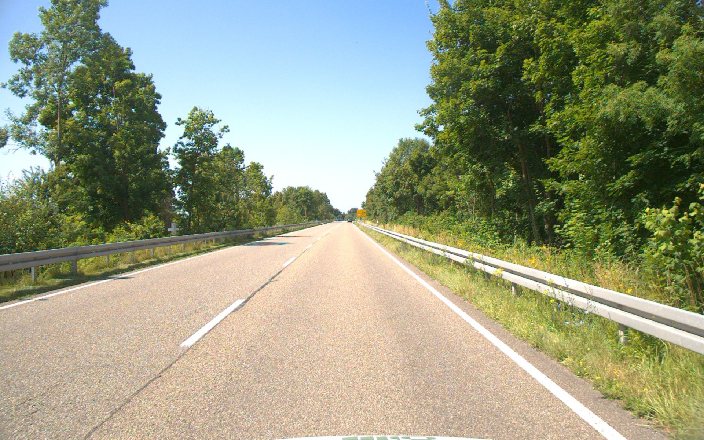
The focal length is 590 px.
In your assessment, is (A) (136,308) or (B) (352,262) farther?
(B) (352,262)

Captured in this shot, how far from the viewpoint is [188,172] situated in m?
53.5

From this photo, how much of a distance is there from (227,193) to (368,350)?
6368 cm

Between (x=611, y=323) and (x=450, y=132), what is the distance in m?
18.1

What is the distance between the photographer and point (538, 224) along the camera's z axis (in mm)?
23895

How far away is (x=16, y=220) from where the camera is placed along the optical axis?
2000 cm

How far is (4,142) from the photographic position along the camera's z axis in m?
33.9

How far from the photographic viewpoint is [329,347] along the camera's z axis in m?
6.98

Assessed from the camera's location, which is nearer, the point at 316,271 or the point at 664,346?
the point at 664,346

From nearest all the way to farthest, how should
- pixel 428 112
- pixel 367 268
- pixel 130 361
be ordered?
pixel 130 361, pixel 367 268, pixel 428 112

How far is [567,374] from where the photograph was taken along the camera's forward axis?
5810 millimetres

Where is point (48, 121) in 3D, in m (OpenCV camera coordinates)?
(-20.42, -6.00, 39.08)

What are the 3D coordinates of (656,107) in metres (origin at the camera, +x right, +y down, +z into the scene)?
(6.58, -2.28, 13.04)

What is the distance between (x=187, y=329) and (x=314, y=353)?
2274 mm

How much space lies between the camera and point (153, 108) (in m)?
46.3

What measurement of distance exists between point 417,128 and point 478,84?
19.4 feet

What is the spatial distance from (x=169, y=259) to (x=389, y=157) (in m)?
47.9

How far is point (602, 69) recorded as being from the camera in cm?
1555

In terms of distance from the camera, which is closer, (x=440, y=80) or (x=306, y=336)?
(x=306, y=336)

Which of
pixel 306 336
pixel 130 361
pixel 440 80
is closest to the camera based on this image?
pixel 130 361

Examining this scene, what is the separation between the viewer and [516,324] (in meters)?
8.06

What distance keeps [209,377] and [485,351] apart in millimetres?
3140

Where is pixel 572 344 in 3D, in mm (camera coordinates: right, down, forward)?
(2387, 1351, 6578)
